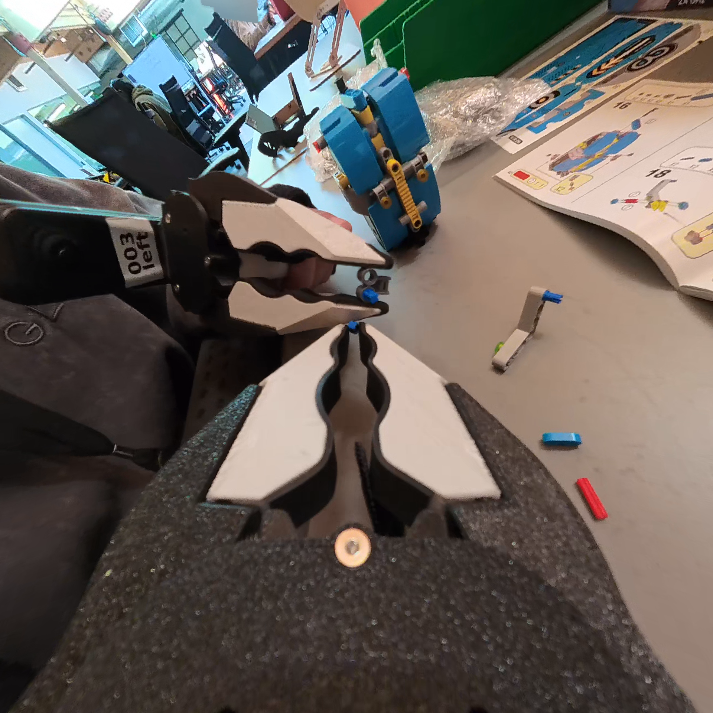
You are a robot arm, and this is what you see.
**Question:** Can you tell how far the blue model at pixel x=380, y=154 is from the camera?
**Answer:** 215 millimeters

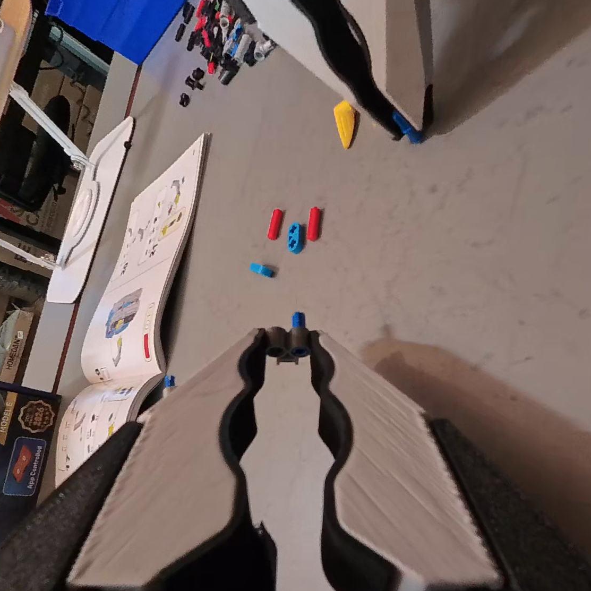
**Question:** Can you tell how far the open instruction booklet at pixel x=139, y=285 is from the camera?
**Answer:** 323 millimeters

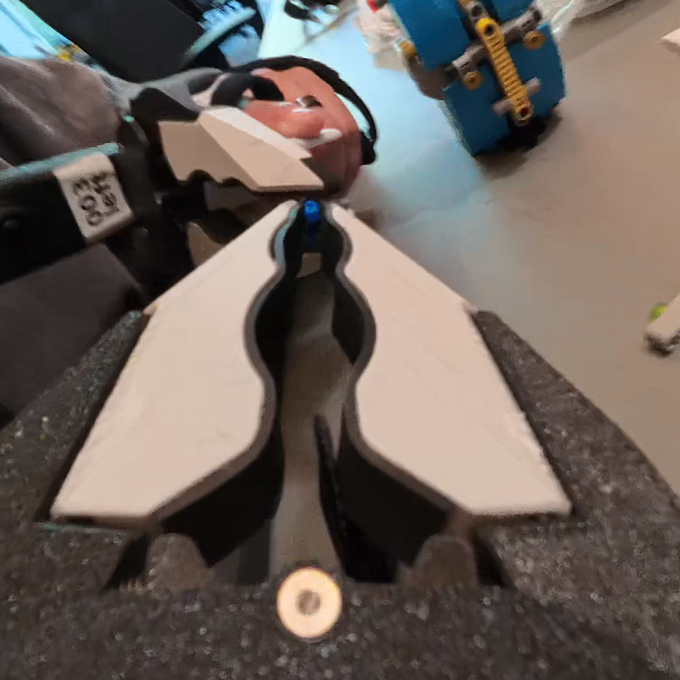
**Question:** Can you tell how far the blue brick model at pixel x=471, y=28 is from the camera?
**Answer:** 241 millimeters

